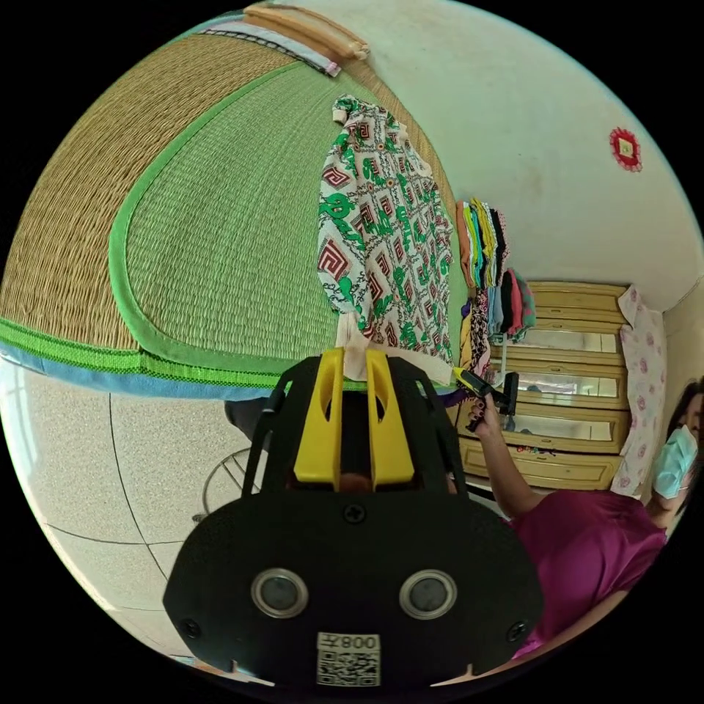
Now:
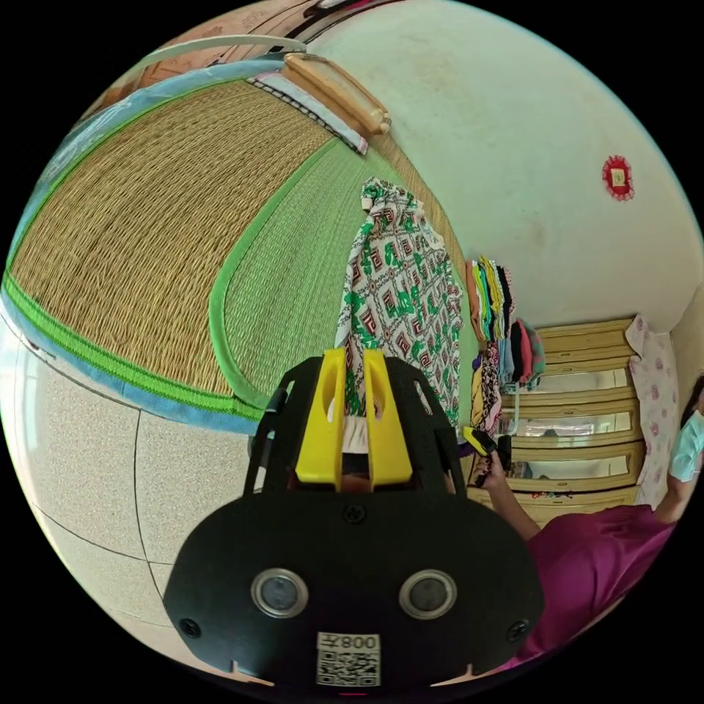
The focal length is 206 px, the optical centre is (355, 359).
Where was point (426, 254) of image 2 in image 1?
[411, 179]
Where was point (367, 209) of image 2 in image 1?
[339, 120]
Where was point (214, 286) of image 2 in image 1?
[118, 215]
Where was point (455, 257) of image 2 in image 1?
[444, 192]
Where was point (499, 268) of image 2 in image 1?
[492, 211]
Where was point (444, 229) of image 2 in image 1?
[431, 160]
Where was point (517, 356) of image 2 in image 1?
[507, 306]
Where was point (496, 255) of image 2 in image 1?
[489, 196]
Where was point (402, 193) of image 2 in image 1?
[383, 111]
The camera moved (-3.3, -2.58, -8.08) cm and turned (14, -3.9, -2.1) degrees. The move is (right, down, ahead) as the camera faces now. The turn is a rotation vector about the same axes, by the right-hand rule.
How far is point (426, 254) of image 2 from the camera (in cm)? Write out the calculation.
In image 1: (411, 179)
Lens distortion: too large to triangulate
Depth by eye ≈ 66.3 cm
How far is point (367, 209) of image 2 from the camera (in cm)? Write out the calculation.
In image 1: (339, 120)
Lens distortion: too large to triangulate
Depth by eye ≈ 42.8 cm
